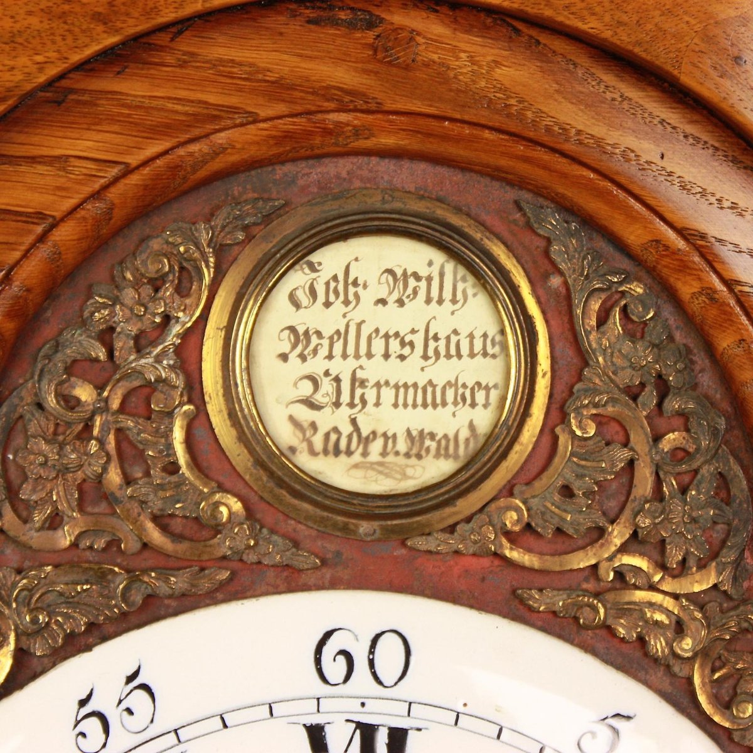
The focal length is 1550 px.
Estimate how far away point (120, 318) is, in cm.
36.6
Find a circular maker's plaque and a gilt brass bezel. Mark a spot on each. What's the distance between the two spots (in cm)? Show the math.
Circular maker's plaque: pixel (375, 365), depth ≈ 36.8 cm
Gilt brass bezel: pixel (238, 388), depth ≈ 36.5 cm
Offset in the image plane ≈ 3.2 cm
Depth offset = 36.8 - 36.5 = 0.3 cm
Straight-line distance = √(offset in the image plane² + depth offset²) = √(3.2² + 0.3²) = 3.2 cm
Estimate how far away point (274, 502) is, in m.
0.365
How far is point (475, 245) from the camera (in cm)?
37.2
